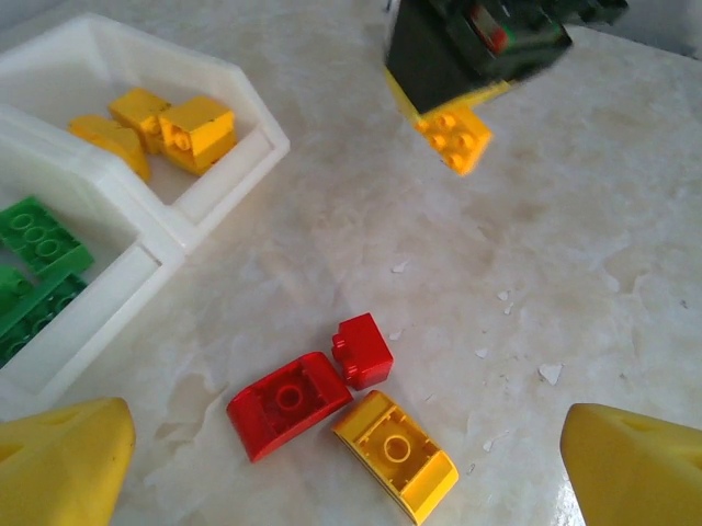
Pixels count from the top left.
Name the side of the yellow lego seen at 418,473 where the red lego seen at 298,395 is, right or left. left
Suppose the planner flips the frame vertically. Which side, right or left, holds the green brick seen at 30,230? left
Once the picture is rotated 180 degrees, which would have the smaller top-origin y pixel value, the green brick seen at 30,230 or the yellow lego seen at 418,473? the yellow lego
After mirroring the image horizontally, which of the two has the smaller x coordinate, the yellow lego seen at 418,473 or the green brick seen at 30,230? the yellow lego
